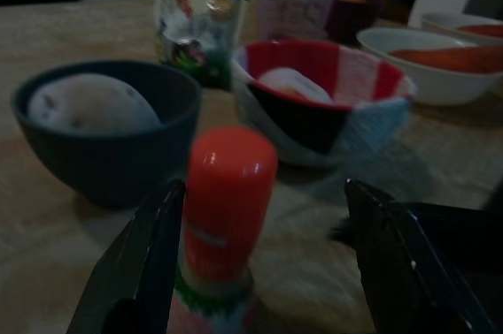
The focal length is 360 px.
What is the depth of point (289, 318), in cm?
16.7
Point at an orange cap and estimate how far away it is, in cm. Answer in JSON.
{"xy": [233, 166], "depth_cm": 10.5}
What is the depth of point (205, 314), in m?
0.138
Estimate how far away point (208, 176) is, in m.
0.105
